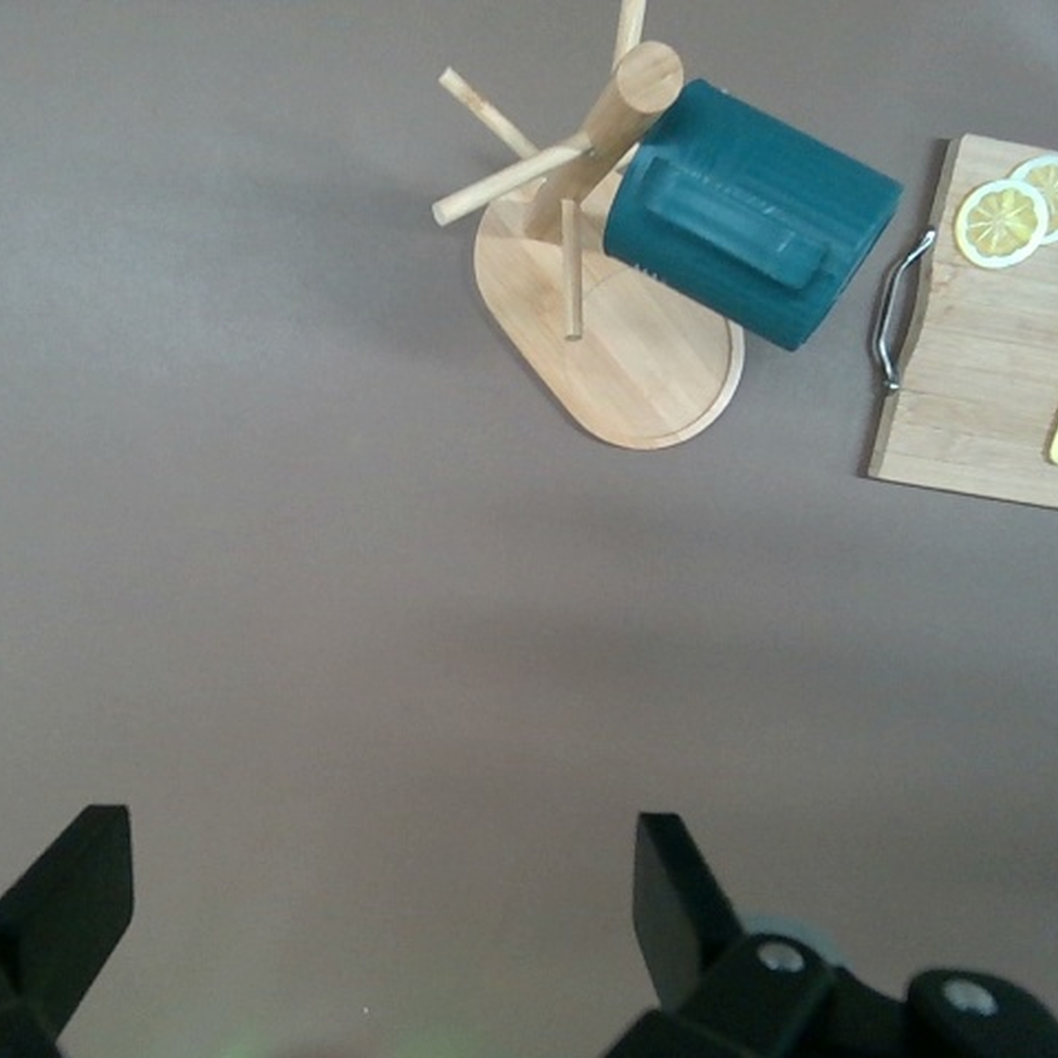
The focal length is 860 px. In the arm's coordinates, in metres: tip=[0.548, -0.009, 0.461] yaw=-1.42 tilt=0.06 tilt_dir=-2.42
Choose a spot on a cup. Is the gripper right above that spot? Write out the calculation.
Cup: at (752, 184)
Spot straight below the gripper: (404, 535)
Error right in the picture: about 0.139 m
Error up in the picture: about 0.171 m
Picture right, in the arm's axes = (cos(yaw), sin(yaw)) = (cos(-1.42), sin(-1.42)) = (0.150, -0.989)
Picture up, in the arm's axes = (-sin(yaw), cos(yaw)) = (0.989, 0.150)
Move = error right * picture right + error up * picture up = 0.139 * (0.150, -0.989) + 0.171 * (0.989, 0.150) = (0.190, -0.112) m
Target = tip + move = (0.548, -0.009) + (0.190, -0.112) = (0.738, -0.121) m
Length of the move = sqrt(0.190^2 + (-0.112)^2) = 0.221 m
Lined up (within 0.02 m)? 0.221 >= 0.02, so no
